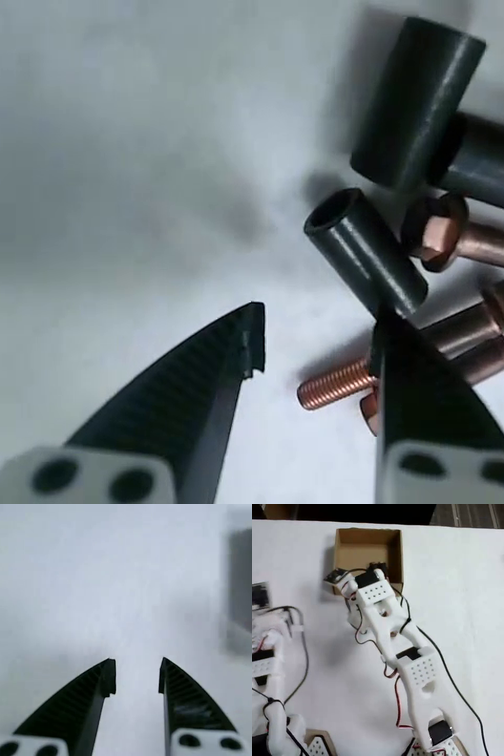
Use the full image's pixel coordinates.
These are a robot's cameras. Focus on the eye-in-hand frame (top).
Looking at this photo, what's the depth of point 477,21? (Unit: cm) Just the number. 10.4
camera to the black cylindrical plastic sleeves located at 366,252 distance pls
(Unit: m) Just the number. 0.118
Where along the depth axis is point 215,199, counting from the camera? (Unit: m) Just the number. 0.129
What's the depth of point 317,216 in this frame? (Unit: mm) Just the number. 125
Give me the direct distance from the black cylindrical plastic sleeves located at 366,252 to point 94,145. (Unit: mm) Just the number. 75
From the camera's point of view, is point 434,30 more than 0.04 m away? yep
